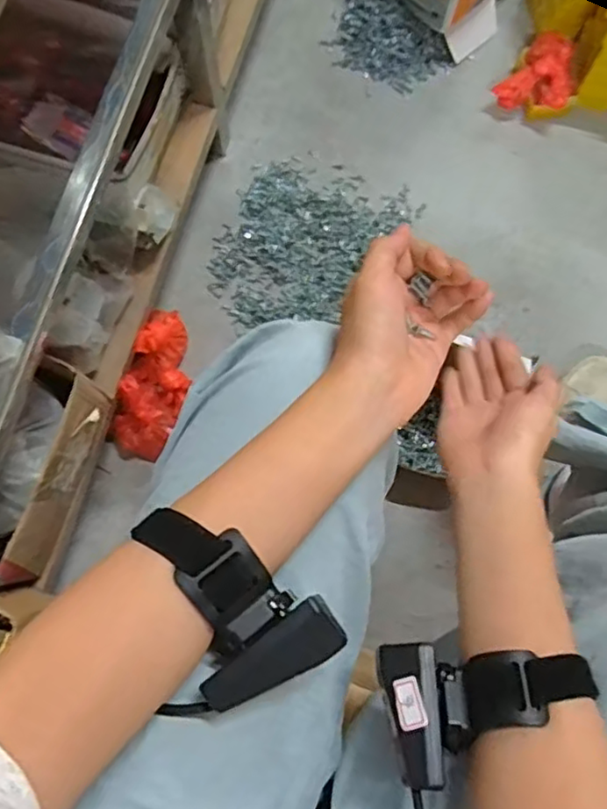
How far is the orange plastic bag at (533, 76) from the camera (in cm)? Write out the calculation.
Endpoints: (492, 90), (573, 90)
Actual size ~ 11.4 cm
Size in the image = 573 - 492 = 81 px
Focal length ~ 640 px
Distance from the camera = focal length * actual size / size in the image = 640 * 11.4 / 81 = 90.1 cm
